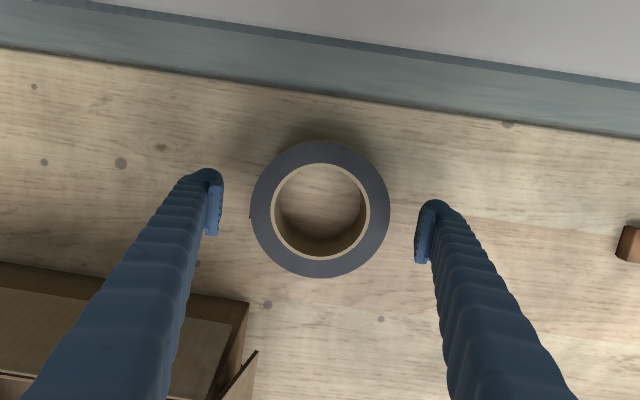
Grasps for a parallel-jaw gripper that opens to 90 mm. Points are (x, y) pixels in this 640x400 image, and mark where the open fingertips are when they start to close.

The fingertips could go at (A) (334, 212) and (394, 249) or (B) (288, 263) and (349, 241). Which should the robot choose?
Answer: A

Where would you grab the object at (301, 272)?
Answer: [[244, 202], [293, 204]]

